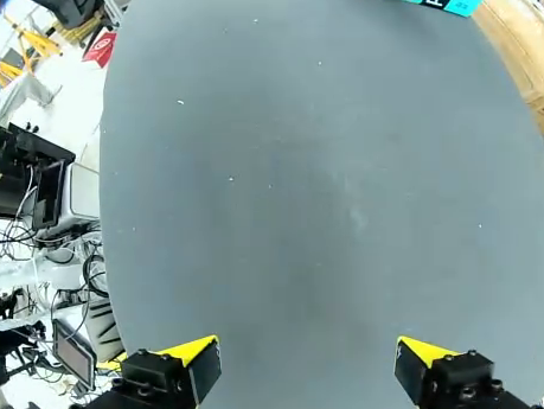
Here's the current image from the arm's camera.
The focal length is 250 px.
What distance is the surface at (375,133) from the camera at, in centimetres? 24.2 cm
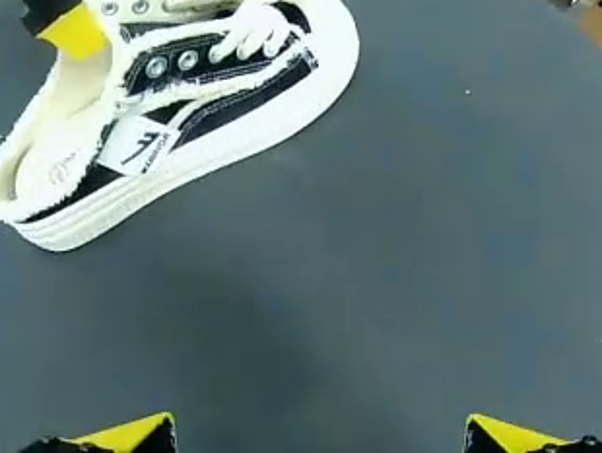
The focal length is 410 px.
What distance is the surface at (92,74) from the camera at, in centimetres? 19.3 cm
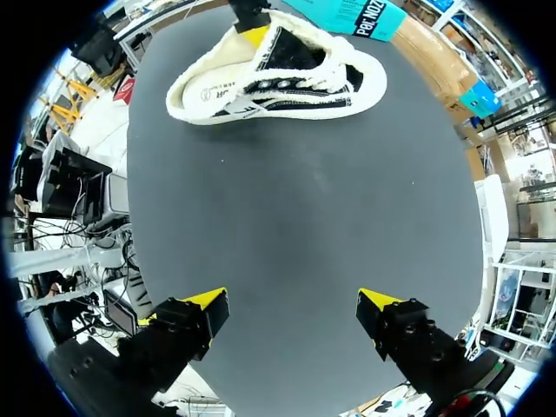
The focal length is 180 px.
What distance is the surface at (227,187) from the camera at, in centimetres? 21.0 cm
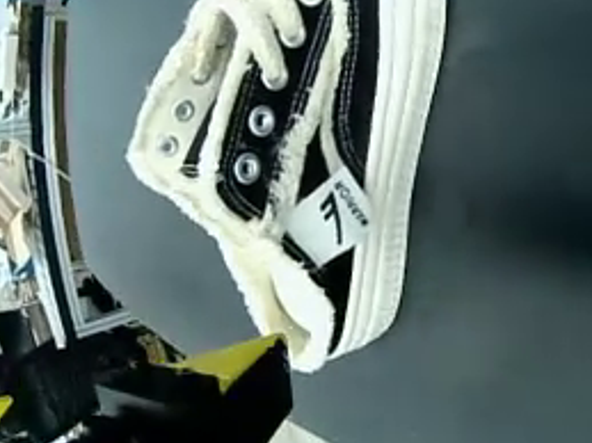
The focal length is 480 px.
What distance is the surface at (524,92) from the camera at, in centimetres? 17.3 cm
